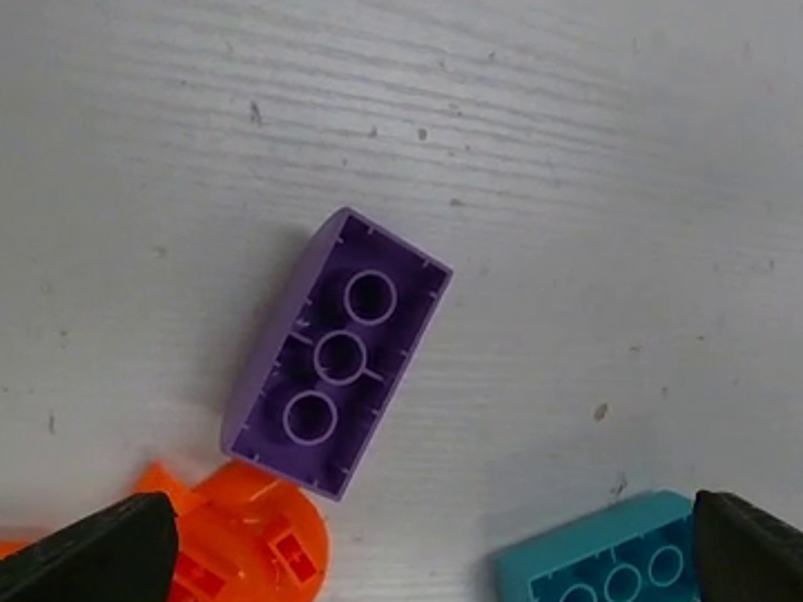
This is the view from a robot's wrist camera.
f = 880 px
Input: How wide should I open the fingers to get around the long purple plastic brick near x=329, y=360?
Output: 34 millimeters
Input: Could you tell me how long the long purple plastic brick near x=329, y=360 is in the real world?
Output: 62 millimeters
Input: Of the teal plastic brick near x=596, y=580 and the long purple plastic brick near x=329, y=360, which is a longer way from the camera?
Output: The teal plastic brick
